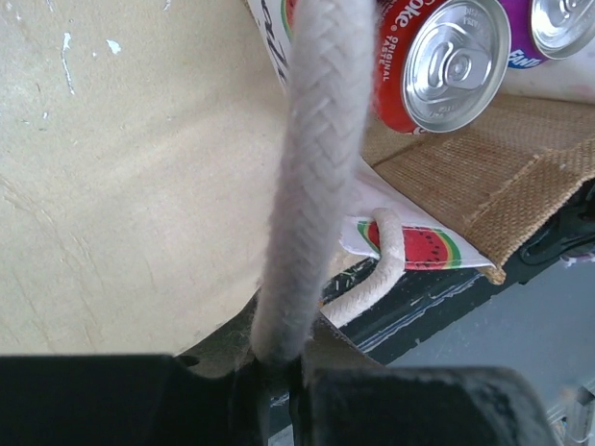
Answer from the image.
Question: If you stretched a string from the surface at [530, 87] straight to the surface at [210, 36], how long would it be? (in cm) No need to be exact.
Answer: 20 cm

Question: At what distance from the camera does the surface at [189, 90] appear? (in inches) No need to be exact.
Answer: 9 in

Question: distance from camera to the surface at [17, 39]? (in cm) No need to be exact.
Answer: 19 cm

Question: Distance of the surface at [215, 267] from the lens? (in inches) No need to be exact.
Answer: 11 in

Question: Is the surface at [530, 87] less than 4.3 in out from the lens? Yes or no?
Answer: no

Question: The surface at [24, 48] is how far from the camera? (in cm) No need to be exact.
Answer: 19 cm

